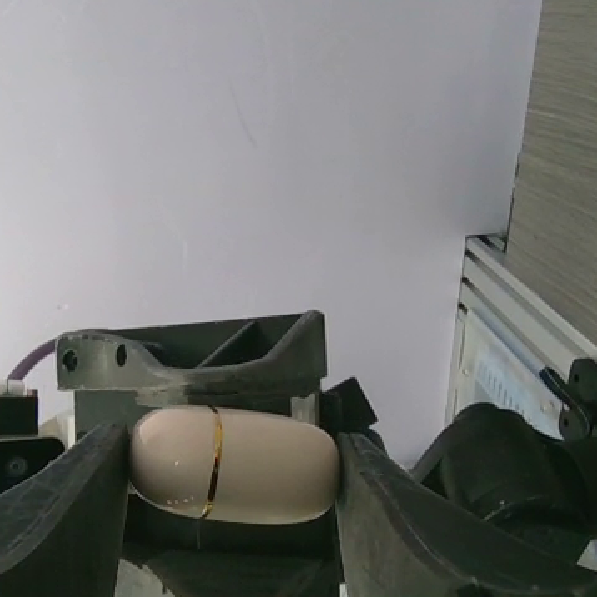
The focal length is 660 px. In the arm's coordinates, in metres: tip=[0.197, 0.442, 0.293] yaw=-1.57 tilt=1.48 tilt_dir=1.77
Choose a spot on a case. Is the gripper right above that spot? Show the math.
Case: at (232, 464)
Spot straight below the gripper: right of the image
Error right in the image ≈ 0.011 m, after correcting for the viewing angle (in raw pixels, the point is left of the landing spot)
Error up in the image ≈ 0.020 m
Image right, in the arm's axes = (cos(yaw), sin(yaw)) = (cos(-1.57), sin(-1.57)) = (0.001, -1.000)
Image up, in the arm's axes = (-sin(yaw), cos(yaw)) = (1.000, 0.001)
Move = error right × image right + error up × image up = 0.011 × (0.001, -1.000) + 0.020 × (1.000, 0.001) = (0.020, -0.011) m
New position = tip + move = (0.197, 0.442) + (0.020, -0.011) = (0.217, 0.431) m
Distance to move = √(0.020² + (-0.011)²) = 0.023 m
Lined up (within 0.02 m)? 0.023 ≥ 0.02, so no
